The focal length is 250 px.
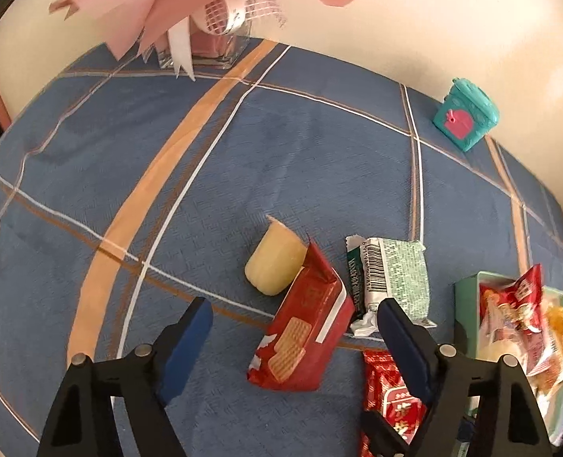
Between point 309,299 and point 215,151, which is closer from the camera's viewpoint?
point 309,299

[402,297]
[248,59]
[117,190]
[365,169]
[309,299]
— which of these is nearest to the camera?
[309,299]

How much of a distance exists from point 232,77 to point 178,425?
337 millimetres

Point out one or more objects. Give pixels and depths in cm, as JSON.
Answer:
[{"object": "green packet", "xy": [394, 280], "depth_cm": 14.3}, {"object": "yellow jelly cup", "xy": [276, 261], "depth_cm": 13.4}, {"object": "red biscuit packet", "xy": [305, 336], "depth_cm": 10.4}]

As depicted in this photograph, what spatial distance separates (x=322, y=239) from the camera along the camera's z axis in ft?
0.57

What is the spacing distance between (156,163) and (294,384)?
0.19 metres

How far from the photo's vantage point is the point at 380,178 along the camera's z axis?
0.690ft

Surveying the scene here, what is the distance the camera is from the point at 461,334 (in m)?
0.14

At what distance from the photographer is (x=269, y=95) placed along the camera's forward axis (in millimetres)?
241

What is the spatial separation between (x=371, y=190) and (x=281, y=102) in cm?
13.4

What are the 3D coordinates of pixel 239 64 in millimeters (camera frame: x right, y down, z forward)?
(-58, -219, 270)

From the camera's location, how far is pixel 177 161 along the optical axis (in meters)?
0.19

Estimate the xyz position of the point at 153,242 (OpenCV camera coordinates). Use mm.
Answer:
(-90, 9, 155)

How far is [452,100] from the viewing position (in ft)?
0.78

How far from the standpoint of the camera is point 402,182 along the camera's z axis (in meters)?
0.21

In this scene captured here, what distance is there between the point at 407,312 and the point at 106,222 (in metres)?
0.22

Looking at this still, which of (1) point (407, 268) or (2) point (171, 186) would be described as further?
(2) point (171, 186)

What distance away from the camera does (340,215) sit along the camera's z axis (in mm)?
186
